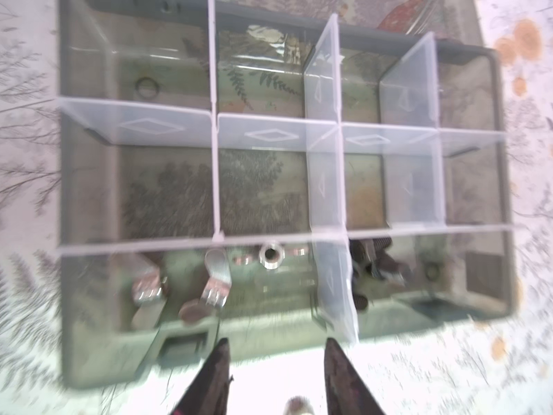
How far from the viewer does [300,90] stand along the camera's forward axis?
0.194 metres

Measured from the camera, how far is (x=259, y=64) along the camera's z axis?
0.189 m

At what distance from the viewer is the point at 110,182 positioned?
16.4cm

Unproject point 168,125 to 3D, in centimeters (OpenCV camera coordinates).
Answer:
(-6.4, -4.5, 14.0)

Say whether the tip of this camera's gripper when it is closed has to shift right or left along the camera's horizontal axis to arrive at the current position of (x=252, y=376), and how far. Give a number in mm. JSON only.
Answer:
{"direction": "left", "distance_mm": 20}

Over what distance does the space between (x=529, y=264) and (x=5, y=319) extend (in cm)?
44.5

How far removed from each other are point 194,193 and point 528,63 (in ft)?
1.218

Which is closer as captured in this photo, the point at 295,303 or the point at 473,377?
the point at 295,303

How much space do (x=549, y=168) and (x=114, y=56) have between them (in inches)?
16.75

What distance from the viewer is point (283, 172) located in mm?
187

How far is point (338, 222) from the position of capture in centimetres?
14.0

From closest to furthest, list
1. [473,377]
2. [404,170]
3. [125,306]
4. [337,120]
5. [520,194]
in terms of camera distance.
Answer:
[337,120] < [125,306] < [404,170] < [473,377] < [520,194]

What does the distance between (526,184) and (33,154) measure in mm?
434

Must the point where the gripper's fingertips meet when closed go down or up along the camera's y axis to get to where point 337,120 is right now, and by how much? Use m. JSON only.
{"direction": "up", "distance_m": 0.102}

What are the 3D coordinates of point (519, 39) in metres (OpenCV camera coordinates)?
(0.263, -0.170, 0.252)

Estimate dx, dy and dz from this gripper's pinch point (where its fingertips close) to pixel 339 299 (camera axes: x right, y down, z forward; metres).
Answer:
(0.039, 0.002, 0.053)

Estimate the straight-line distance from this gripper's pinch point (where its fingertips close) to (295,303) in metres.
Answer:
0.093

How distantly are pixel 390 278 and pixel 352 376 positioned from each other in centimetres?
12.9

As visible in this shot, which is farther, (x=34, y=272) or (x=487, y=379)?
(x=487, y=379)

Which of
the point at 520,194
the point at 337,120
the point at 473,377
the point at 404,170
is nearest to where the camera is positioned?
the point at 337,120

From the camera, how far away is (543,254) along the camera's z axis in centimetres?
24.2

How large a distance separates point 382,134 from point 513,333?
24.5 cm

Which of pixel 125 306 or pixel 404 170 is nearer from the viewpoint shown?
pixel 125 306

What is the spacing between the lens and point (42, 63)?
0.528 feet

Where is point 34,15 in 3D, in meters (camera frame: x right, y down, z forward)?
(-0.161, -0.120, 0.162)

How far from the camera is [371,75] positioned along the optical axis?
0.209 meters

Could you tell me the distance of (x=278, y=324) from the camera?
7.06 inches
